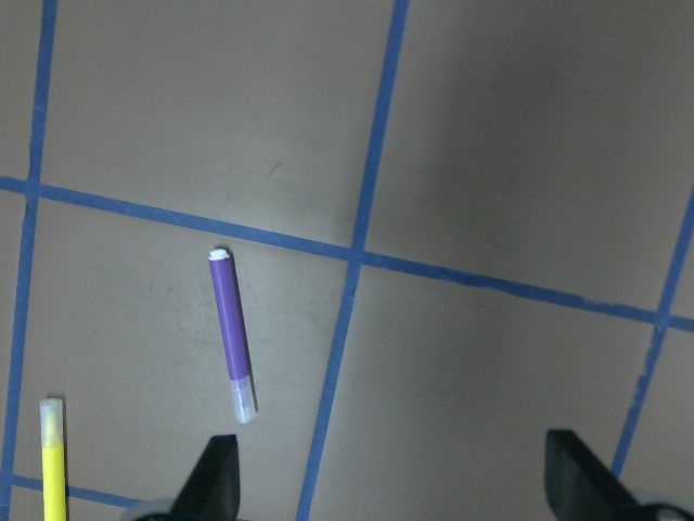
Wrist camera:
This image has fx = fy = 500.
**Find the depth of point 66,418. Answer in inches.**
Somewhere near 15.7 in.

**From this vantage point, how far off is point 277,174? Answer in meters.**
0.365 m, roughly.

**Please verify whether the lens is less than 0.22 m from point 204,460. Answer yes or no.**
Yes

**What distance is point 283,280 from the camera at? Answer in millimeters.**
About 379 mm.

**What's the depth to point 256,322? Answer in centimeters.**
I'd say 38.5 cm.

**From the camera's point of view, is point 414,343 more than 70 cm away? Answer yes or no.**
No

